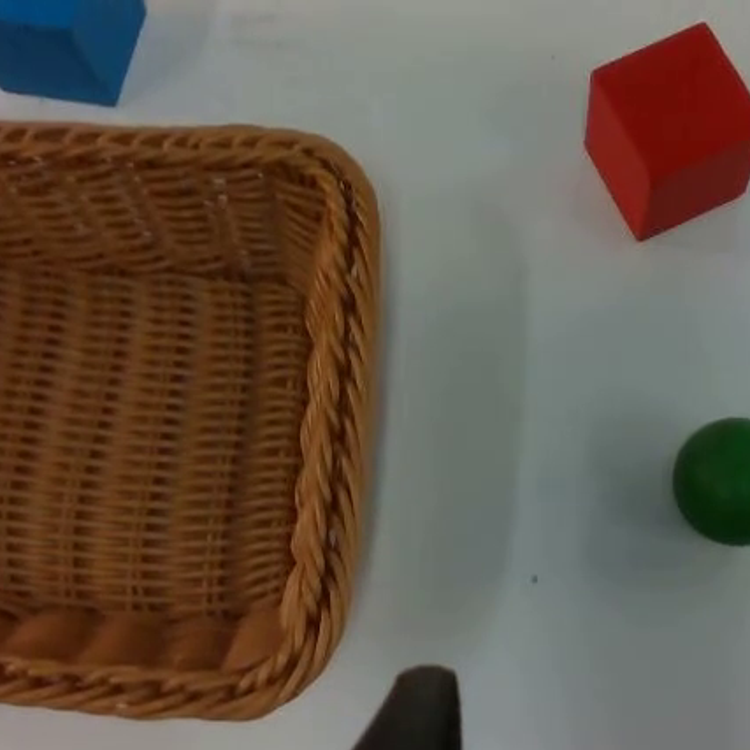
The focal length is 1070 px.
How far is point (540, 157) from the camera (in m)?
0.435
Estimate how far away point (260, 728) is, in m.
0.369
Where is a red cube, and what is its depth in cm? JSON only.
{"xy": [677, 129], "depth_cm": 38.2}
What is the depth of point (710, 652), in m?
0.374
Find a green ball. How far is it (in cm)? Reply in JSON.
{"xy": [738, 480], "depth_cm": 35.2}
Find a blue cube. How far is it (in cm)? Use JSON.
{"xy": [51, 43], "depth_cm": 41.2}
